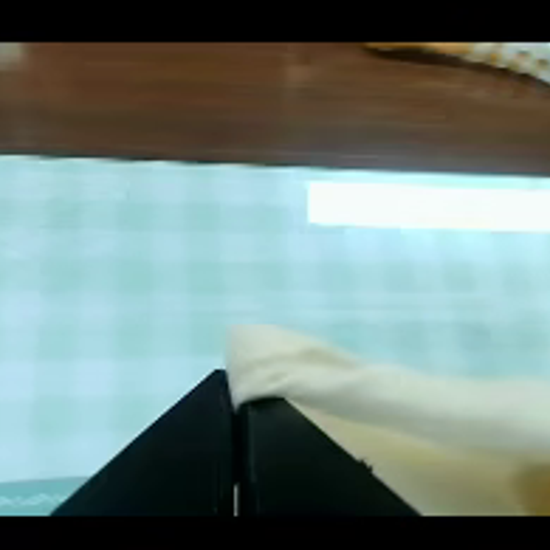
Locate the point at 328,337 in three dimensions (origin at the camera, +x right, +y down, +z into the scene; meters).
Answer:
(0.059, 0.069, 0.751)

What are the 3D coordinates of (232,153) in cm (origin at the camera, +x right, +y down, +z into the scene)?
(-5.4, -15.4, 86.5)

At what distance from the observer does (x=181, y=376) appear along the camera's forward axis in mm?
687

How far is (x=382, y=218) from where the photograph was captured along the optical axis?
0.85 m

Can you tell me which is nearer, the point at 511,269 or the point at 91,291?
the point at 91,291

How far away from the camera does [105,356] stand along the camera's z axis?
2.226 feet

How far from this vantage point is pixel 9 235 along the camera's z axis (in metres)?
0.72

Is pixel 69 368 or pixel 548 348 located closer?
pixel 69 368

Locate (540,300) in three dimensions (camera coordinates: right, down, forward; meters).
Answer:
(0.323, 0.031, 0.842)

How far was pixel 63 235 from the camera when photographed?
0.74m

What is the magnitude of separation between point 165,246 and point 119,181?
10.2cm

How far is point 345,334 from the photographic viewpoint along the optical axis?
75.8 centimetres

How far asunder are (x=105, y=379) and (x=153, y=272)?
13.4 centimetres

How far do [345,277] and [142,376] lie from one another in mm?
264

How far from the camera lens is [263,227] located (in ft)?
2.63

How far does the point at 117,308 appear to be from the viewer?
0.71 meters

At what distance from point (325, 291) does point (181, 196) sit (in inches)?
7.99

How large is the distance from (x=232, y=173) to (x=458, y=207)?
294 mm

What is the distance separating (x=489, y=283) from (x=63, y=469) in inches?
21.06

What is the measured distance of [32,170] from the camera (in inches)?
30.35

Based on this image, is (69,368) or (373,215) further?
(373,215)
